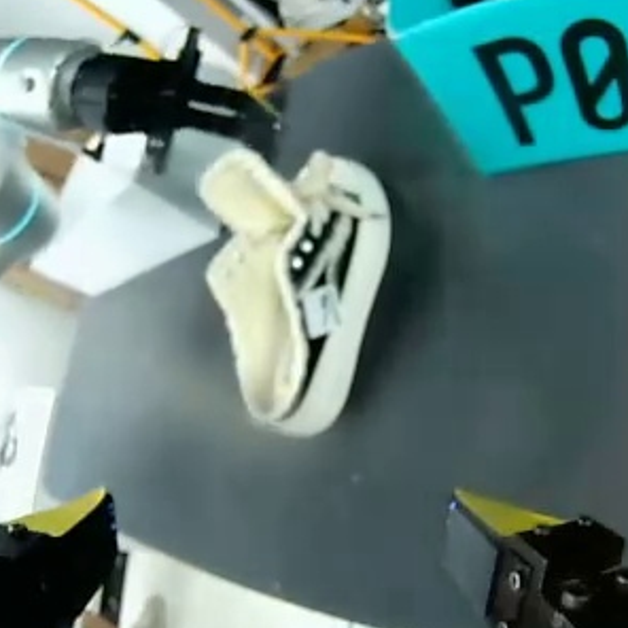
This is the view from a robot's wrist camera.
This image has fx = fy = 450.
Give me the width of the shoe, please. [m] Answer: about 0.133 m
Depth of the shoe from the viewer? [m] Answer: about 0.323 m
